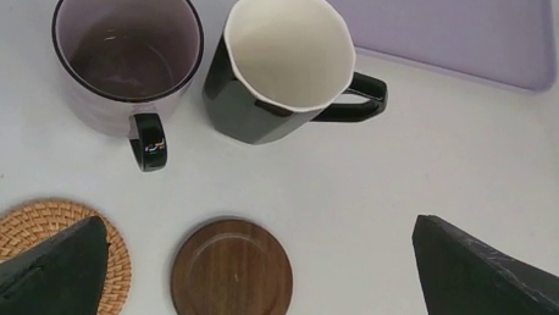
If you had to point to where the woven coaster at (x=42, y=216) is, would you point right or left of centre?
Left.
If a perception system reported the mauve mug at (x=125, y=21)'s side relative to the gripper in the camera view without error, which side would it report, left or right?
Left.
